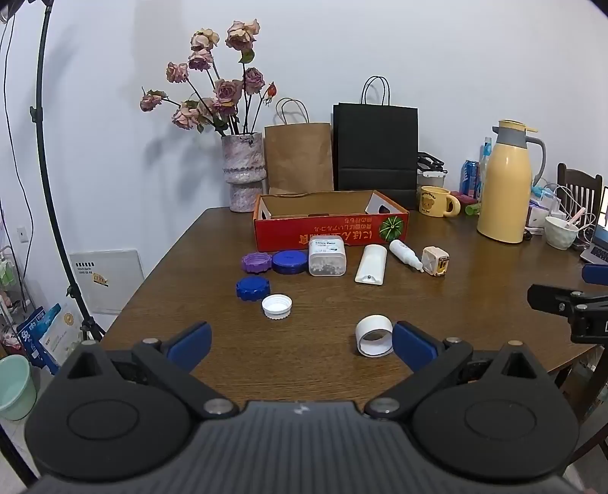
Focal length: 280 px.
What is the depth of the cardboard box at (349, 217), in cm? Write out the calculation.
Physical size ≈ 32.7 cm
Edges: (254, 224), (408, 214)
Apparent size = √((408 − 254)² + (224 − 214)²) = 154 px
Distance = focal length × physical size / apparent size = 280 × 32.7 / 154 = 59.5 cm
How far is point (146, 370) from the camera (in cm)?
7.3
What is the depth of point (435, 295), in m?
0.421
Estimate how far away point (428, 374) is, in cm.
7.0
